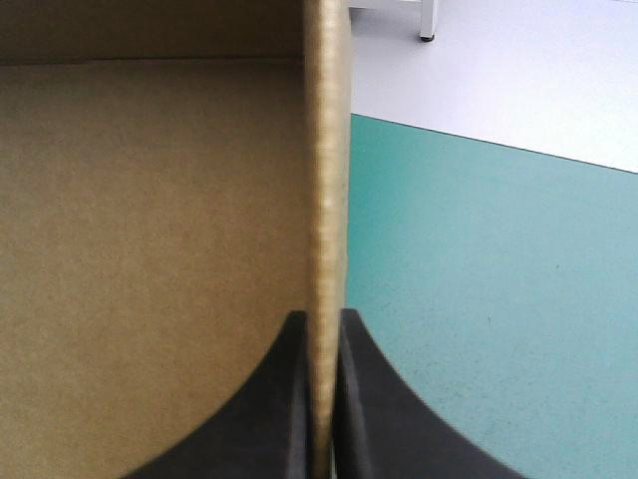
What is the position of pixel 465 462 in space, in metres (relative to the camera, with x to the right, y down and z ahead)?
(0.019, 0.031, 0.063)

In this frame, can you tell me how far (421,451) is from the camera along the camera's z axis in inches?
2.58

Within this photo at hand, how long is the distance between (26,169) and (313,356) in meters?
0.166

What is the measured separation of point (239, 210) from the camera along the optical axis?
189mm

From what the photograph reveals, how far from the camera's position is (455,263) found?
1.617 ft

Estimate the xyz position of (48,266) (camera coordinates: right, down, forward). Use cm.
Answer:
(-10.9, 2.0, 20.1)

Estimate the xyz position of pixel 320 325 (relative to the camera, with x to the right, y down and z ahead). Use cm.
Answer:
(0.0, 1.9, 8.7)

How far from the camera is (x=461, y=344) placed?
445 millimetres

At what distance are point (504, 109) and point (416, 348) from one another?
0.334m

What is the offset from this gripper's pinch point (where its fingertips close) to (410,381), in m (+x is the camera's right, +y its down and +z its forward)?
(0.079, 0.112, 0.310)

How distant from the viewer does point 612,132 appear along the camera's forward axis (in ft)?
1.865

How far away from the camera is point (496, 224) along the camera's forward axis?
515 millimetres

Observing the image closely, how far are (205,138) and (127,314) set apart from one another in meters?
0.078

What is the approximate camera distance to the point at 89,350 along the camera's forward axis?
20.2 cm

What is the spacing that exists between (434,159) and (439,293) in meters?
0.175

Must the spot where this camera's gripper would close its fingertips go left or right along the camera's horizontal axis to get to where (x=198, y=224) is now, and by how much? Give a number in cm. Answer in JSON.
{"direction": "left", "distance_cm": 4.8}

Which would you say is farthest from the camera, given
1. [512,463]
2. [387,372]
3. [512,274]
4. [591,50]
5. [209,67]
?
[591,50]

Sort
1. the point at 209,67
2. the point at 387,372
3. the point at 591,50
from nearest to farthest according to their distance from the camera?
the point at 387,372 < the point at 209,67 < the point at 591,50

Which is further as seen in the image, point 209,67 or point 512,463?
point 512,463

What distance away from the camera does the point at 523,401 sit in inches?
16.18

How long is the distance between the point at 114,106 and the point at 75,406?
12.3 centimetres

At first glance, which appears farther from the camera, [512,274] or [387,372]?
[512,274]

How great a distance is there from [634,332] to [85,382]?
0.437 meters

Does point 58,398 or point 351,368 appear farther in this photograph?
point 58,398

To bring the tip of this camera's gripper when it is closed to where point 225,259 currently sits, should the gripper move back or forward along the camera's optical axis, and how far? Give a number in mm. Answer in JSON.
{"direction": "forward", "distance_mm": 69}

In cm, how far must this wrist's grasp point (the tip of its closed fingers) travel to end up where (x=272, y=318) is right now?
7.1

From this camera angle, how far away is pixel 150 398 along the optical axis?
19.9 centimetres
